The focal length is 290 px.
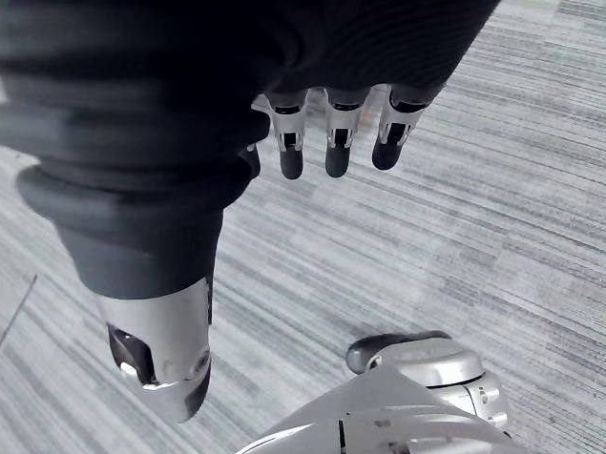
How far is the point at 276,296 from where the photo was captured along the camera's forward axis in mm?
613

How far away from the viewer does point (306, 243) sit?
2.049 ft

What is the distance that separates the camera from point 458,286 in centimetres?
53.0

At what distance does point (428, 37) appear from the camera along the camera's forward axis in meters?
0.06

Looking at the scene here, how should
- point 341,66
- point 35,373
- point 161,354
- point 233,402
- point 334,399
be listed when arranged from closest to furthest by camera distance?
1. point 341,66
2. point 161,354
3. point 334,399
4. point 233,402
5. point 35,373

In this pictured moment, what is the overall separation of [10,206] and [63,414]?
74.4 cm

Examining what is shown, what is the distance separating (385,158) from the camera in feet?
0.60

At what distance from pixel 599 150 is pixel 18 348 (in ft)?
4.74

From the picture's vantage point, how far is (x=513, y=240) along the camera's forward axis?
52.8 centimetres

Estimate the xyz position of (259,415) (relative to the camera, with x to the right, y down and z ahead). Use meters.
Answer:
(-0.087, 0.375, 0.556)

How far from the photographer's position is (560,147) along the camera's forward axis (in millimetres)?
543

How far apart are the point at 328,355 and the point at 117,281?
55.5 cm

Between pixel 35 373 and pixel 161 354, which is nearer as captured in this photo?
pixel 161 354

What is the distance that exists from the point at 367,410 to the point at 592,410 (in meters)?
0.51

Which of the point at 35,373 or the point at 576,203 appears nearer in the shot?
the point at 576,203

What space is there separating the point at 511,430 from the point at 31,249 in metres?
1.29

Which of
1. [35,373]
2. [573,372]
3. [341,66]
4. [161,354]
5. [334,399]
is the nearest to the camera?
[341,66]

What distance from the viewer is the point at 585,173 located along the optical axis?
1.715 feet

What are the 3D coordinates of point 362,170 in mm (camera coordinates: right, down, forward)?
(129, -124, 637)

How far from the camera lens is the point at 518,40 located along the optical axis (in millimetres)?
623

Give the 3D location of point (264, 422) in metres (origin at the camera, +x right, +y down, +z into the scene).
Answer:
(-0.075, 0.384, 0.550)

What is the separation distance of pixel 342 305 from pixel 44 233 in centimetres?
94.7

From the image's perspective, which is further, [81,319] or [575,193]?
[81,319]
